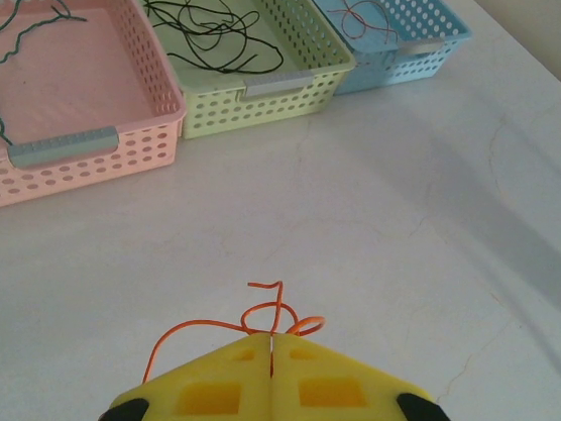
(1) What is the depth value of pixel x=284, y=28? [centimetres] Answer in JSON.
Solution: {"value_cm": 54.7}
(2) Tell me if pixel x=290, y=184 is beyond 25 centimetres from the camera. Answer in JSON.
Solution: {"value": true}
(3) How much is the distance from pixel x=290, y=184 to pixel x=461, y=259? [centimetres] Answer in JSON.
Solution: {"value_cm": 20.6}
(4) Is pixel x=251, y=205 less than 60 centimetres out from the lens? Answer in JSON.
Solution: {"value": true}
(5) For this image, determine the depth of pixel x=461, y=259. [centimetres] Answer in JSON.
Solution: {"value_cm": 44.2}
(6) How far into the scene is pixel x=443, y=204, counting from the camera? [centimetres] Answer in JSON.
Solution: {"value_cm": 47.8}
